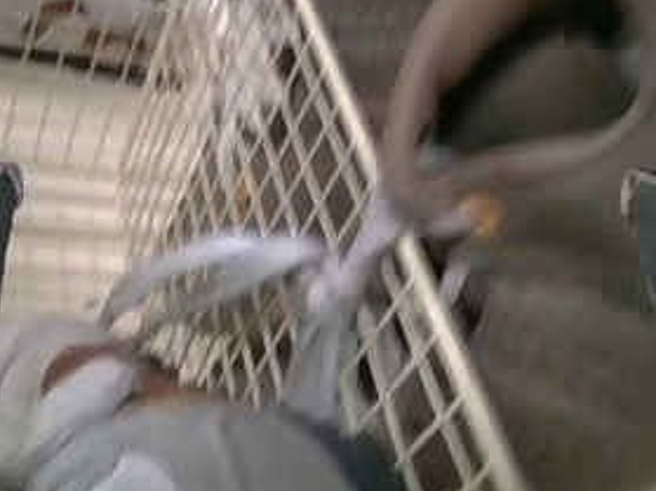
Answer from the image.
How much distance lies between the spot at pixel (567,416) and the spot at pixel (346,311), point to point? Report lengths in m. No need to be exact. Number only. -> 0.04
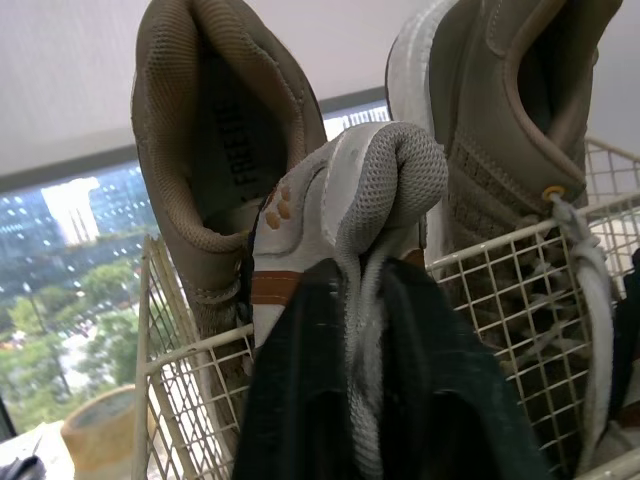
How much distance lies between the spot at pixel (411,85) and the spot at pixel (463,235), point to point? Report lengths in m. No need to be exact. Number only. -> 0.08
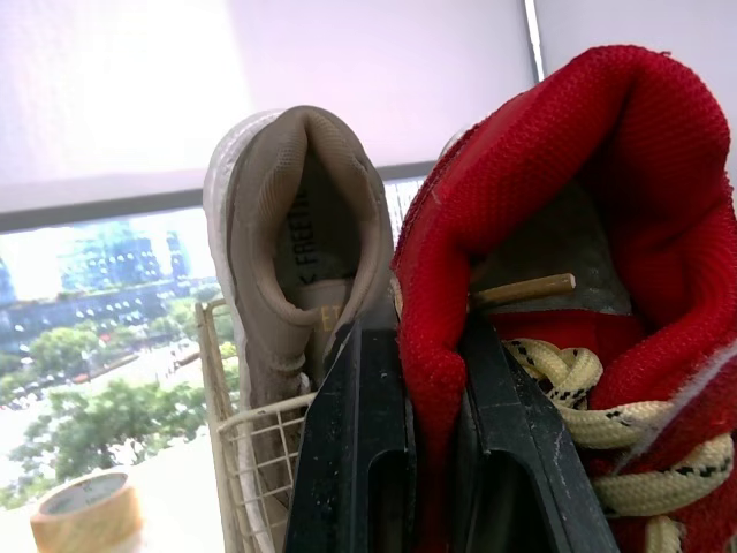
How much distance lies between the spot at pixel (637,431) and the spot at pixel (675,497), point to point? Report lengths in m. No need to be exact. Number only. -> 0.01
